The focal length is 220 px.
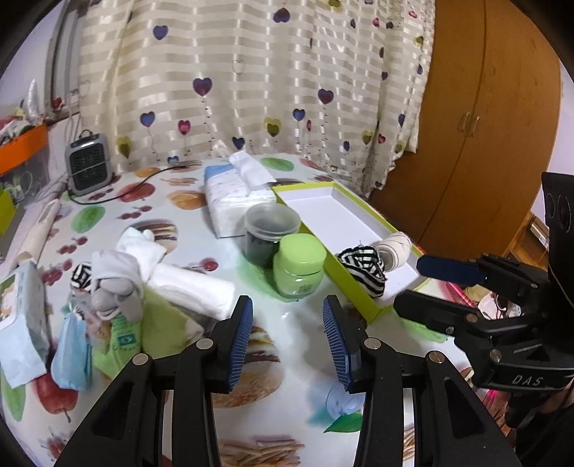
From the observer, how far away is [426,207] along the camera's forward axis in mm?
909

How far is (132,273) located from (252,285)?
0.139 m

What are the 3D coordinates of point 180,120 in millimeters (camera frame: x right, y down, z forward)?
(-318, -370, 532)

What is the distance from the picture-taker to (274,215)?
27.6 centimetres

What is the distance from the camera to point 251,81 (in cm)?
55.5

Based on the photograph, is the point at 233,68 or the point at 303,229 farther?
the point at 233,68

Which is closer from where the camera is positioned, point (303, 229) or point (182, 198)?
point (303, 229)

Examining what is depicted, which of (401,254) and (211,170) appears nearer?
(401,254)

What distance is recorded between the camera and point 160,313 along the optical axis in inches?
6.91

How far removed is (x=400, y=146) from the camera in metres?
0.885

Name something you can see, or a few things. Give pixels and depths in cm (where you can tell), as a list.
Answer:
- tissue pack (235, 194): 28.7 cm
- green cloth (158, 331): 16.4 cm
- white roll (190, 287): 21.6 cm
- green jar (300, 264): 21.9 cm
- small heater (87, 167)
- curtain (251, 79): 54.9 cm

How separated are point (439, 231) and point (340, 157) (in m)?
0.587

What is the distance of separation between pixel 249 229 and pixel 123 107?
57.2cm

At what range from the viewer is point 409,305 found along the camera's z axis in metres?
0.111

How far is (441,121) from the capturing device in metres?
0.704

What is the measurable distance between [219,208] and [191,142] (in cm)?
46.6

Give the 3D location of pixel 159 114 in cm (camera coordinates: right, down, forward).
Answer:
(-36.3, -37.1, 47.8)

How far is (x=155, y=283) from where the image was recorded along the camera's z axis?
210 millimetres
